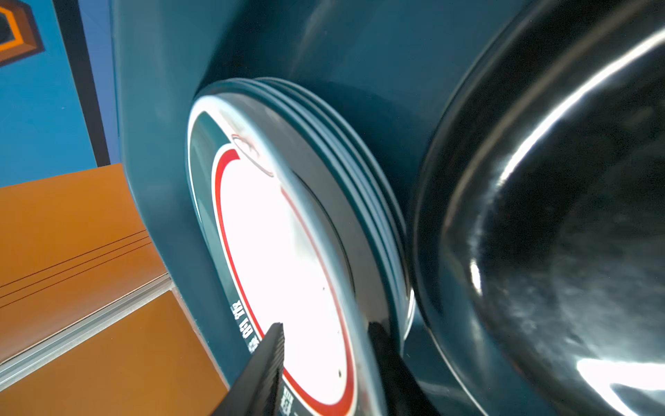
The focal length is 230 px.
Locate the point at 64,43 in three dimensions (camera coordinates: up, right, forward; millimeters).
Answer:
(89, -157, 141)

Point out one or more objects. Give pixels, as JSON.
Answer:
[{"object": "shiny black round plate", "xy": [558, 216]}]

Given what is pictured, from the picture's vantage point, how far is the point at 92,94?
0.173 m

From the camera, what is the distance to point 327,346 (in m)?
0.133

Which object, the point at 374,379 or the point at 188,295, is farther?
the point at 188,295

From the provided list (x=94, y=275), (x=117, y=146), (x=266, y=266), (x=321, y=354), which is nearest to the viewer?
(x=321, y=354)

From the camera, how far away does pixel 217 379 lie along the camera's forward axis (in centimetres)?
68.1

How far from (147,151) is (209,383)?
0.757 m

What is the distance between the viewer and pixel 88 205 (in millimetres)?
270

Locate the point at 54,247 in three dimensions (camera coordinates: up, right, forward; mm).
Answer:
(-54, -341, 295)

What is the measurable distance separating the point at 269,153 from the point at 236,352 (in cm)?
19.8

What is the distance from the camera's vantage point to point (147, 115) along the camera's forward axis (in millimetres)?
135

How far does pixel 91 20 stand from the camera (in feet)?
0.456

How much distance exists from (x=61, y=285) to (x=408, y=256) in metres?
0.566

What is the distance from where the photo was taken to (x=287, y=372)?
6.84 inches

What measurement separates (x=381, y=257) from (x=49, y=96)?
23.7 centimetres

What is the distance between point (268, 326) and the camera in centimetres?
19.1

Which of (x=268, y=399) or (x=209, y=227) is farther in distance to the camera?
(x=209, y=227)
